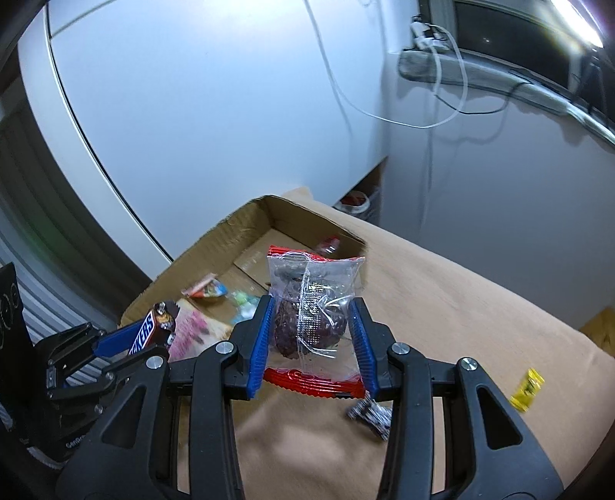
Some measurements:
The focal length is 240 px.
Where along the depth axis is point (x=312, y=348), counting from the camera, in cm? It's roughly 9.6 centimetres from the lens.
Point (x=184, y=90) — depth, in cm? Depth: 20.3 centimetres.
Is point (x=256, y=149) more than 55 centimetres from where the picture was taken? No
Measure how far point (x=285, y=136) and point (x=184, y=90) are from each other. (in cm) Looks like 18.2 centimetres.
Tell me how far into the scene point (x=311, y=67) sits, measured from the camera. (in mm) Around 315 millimetres.
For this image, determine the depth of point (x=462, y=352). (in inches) Estimated at 7.1 inches.
